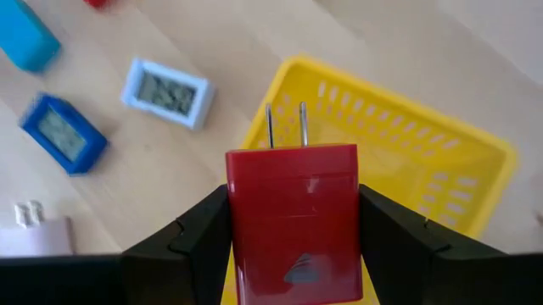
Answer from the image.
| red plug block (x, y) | (293, 222) |
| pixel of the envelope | can't see any envelope |
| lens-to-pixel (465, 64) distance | 0.173 metres |
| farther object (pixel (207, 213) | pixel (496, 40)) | pixel (496, 40) |
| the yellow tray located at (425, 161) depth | 0.175 metres |
